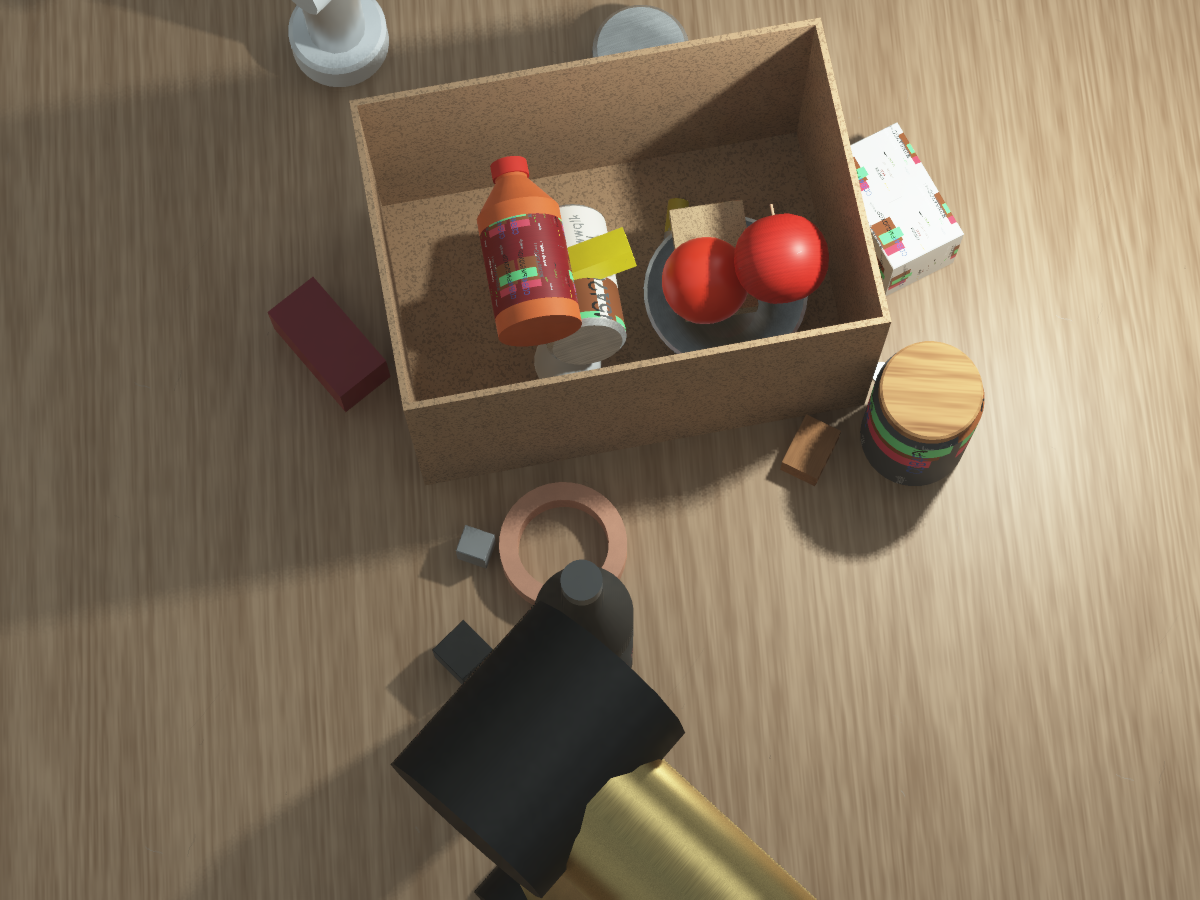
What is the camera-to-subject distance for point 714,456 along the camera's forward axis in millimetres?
2115

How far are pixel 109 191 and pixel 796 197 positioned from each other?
23.66 inches

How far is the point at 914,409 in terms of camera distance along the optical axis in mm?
1982

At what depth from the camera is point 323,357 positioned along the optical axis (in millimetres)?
2095

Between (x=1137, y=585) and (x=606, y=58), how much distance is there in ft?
2.041

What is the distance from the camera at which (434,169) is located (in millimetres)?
2119

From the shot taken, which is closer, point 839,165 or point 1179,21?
point 839,165

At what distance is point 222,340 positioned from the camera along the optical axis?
2146mm

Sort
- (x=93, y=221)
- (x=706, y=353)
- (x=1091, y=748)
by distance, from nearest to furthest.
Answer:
(x=706, y=353) → (x=1091, y=748) → (x=93, y=221)

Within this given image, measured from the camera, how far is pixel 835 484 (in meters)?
2.108

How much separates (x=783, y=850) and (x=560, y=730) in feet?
2.553

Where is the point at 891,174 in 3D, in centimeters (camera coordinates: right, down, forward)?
(24.6, -23.3, 210.8)

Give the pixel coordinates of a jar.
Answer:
(922, 413)

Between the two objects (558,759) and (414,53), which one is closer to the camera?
(558,759)

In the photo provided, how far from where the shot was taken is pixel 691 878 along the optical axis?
1303 millimetres

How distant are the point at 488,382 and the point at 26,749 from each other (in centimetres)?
49.0

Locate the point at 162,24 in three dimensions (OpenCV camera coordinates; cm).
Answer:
(-39.1, -38.0, 222.8)

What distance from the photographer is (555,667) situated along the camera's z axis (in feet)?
4.254
